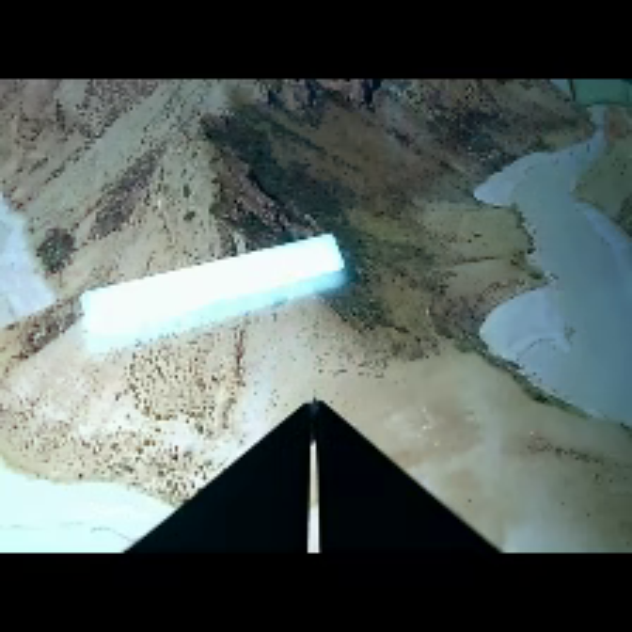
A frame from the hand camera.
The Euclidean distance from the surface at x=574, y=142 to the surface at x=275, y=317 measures 43 centimeters.
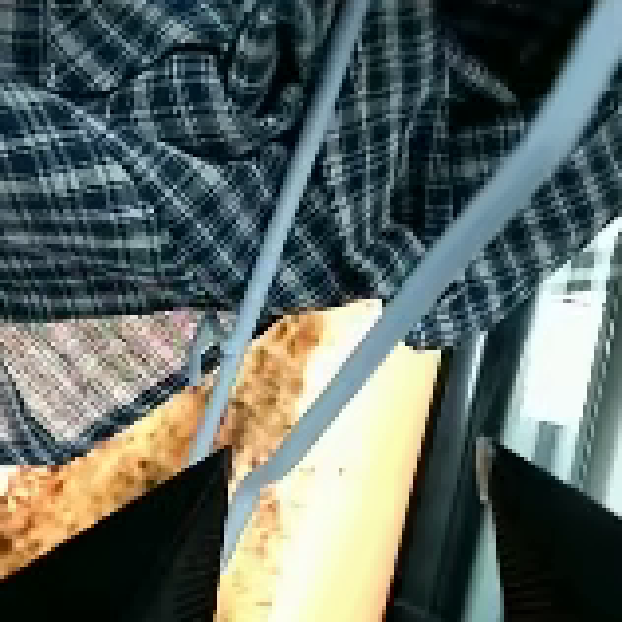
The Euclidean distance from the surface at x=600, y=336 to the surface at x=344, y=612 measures 14 centimeters.
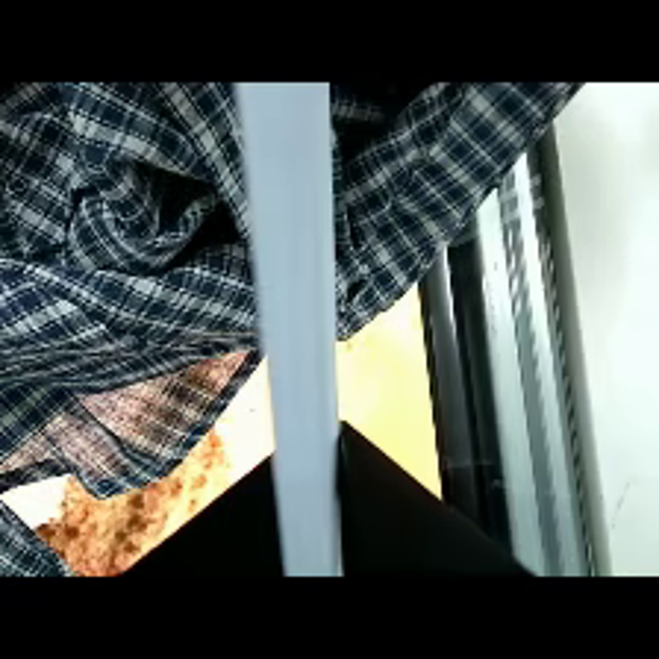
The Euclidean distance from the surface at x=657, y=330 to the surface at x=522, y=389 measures 7 centimeters.
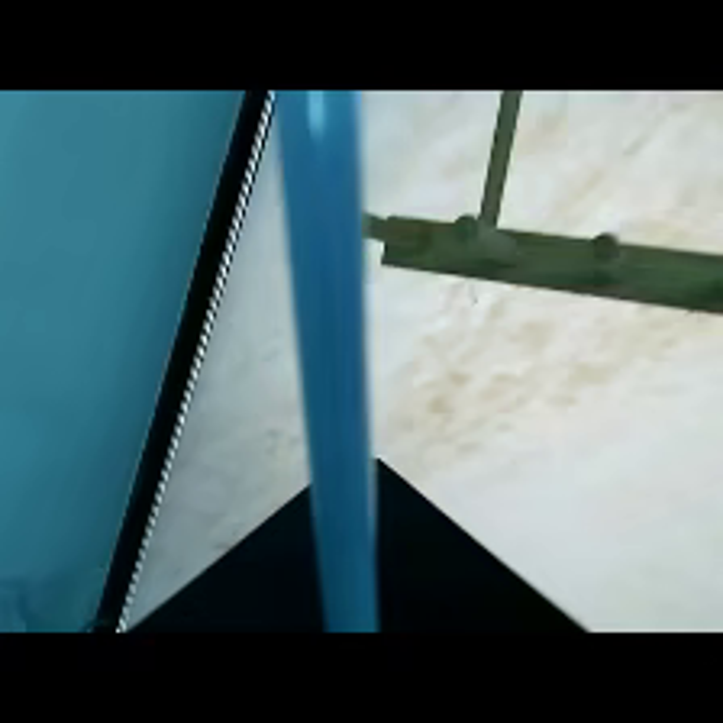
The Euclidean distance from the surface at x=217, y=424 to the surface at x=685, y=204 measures 22 centimeters.
